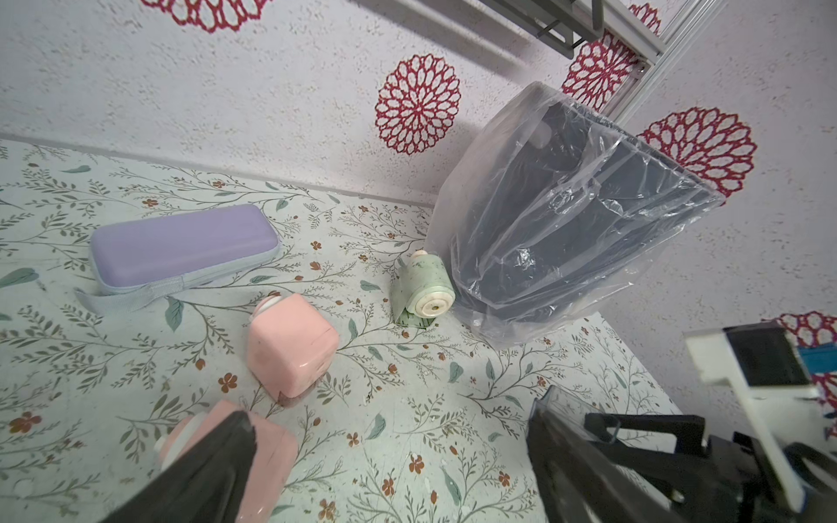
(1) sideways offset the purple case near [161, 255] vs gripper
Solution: 22.8 centimetres to the left
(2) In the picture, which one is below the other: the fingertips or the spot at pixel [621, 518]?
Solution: the spot at pixel [621, 518]
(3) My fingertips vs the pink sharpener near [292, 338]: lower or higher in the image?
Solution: lower
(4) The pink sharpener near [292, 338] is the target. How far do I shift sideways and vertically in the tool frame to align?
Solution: 8.7 centimetres to the left, 7.6 centimetres down
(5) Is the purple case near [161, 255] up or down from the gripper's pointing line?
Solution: down
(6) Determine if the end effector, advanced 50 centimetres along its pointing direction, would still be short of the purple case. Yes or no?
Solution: no
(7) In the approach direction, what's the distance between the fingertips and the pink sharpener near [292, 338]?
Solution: ~12.5 centimetres
